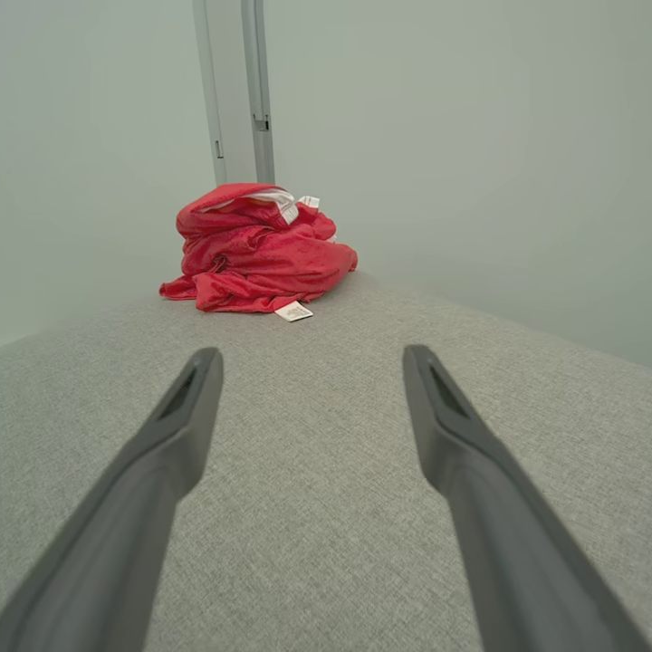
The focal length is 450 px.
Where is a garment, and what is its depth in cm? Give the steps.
Position in the image: (265, 256)
Endpoints: (257, 312), (260, 184)
Span in the image = sqrt((260 - 257)^2 + (312 - 184)^2) = 128 px
Real span: about 12.4 cm
Depth = focal length * real span / span in the image = 450 * 12.4 / 128 = 43.6 cm
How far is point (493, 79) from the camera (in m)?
0.616
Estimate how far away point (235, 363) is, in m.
0.363
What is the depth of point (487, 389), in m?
0.314
